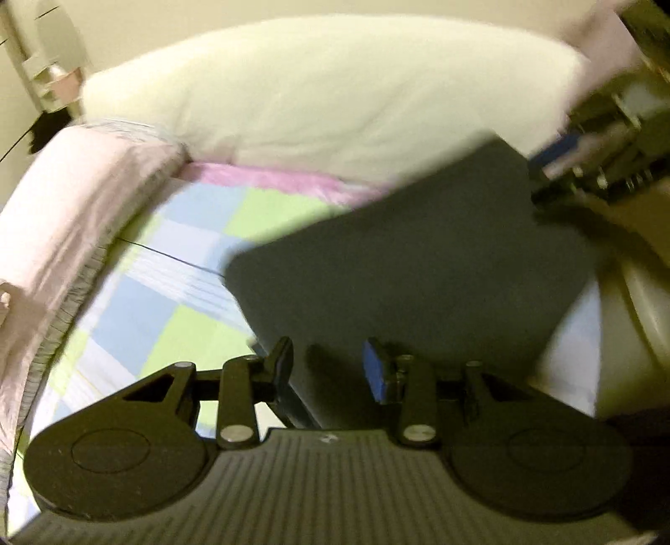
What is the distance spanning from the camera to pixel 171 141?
0.561m

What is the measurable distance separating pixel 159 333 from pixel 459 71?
1.889 feet

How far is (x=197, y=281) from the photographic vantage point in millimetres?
444

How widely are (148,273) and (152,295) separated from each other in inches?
2.04

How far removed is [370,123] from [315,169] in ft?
0.459

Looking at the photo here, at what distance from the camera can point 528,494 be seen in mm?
37

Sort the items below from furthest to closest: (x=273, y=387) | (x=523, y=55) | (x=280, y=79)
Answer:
(x=280, y=79) > (x=523, y=55) > (x=273, y=387)

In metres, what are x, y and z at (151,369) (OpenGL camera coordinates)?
(-0.267, -0.133, -0.376)

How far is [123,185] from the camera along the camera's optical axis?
0.478m

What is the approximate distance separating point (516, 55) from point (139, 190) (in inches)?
27.38

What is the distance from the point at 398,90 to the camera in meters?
0.387

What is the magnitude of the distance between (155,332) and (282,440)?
1.437ft

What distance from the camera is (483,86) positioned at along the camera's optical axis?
0.340 meters

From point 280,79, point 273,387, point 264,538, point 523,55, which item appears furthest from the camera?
point 280,79

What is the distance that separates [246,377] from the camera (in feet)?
0.295

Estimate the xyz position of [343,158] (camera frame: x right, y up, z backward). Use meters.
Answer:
(0.009, 0.193, -0.491)

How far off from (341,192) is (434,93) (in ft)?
0.743

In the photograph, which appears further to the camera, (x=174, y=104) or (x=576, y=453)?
(x=174, y=104)

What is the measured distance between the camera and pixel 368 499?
0.044 m

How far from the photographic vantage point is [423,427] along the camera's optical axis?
0.212ft

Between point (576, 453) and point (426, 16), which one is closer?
point (576, 453)

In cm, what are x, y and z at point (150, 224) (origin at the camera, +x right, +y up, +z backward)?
(-37.4, 10.4, -53.6)

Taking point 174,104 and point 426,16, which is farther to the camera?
point 174,104
